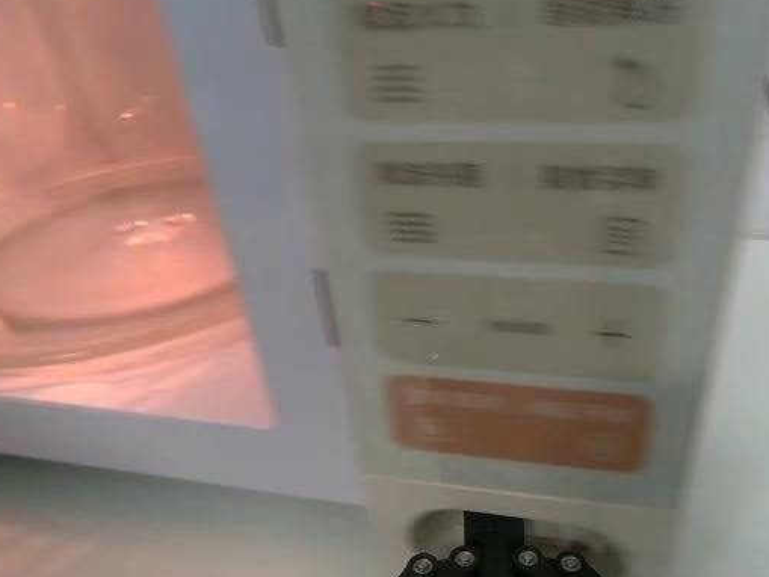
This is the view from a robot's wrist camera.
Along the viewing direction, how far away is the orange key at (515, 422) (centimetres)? 13.3 centimetres or so.
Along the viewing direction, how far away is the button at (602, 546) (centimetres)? 15.6 centimetres or so.
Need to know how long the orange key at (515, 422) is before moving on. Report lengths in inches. Roughly 2.3 inches at its longest.
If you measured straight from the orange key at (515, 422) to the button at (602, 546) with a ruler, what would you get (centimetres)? approx 5.1 centimetres
